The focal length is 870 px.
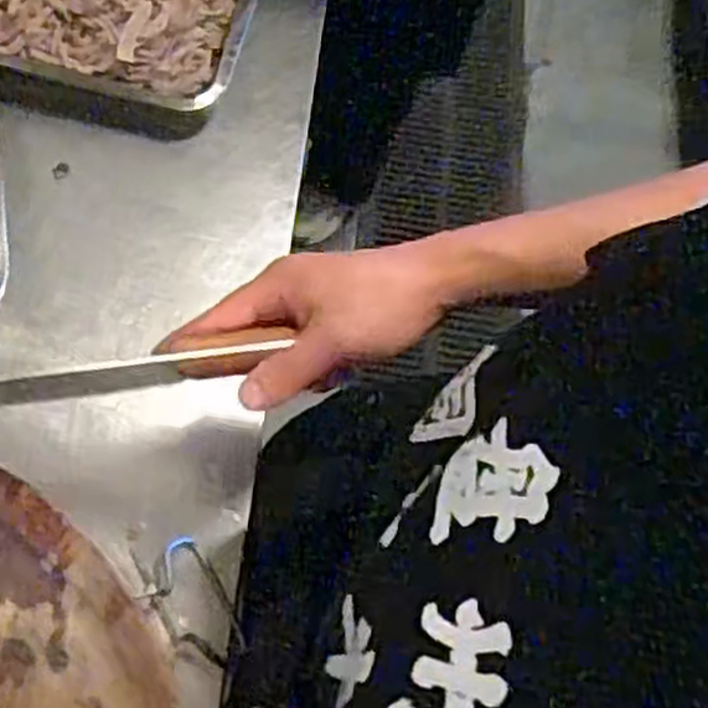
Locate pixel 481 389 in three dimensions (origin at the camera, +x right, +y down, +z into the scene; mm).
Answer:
(46, 11, 351)

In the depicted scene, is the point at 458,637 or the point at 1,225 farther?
the point at 1,225

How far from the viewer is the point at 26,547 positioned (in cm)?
51.7

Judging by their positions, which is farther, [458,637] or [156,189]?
[156,189]

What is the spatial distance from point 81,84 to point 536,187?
114.6cm

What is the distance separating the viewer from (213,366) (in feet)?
1.467

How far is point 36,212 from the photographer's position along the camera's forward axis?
64.9 cm

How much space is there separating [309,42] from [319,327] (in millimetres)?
395

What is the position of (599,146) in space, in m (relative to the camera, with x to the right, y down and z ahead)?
(0.447, -0.395, 1.687)

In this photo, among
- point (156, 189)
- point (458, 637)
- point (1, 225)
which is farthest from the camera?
point (156, 189)

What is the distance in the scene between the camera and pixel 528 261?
1.463ft

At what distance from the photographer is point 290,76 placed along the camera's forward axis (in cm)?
72.5

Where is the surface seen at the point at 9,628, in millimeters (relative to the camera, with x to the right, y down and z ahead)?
(-200, 156, 505)

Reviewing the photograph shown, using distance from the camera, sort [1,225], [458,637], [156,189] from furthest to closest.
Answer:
[156,189] > [1,225] > [458,637]

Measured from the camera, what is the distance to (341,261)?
449mm

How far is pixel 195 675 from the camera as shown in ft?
1.862

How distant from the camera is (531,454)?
0.939ft

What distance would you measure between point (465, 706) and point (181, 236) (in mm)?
475

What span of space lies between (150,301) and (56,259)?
0.265 feet

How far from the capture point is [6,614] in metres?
0.507

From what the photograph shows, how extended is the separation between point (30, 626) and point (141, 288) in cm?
25.6

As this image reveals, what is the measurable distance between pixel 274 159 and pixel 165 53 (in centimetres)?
12.7
